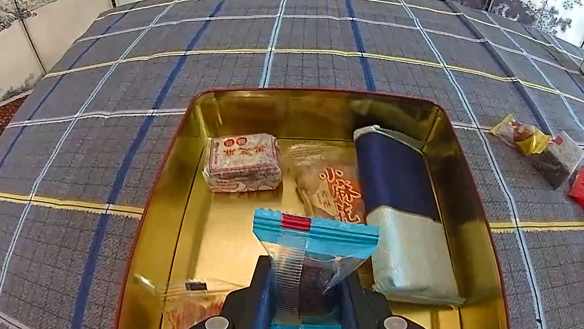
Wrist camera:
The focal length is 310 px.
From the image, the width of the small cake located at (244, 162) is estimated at 48 millimetres.
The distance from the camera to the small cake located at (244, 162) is 194 millimetres.
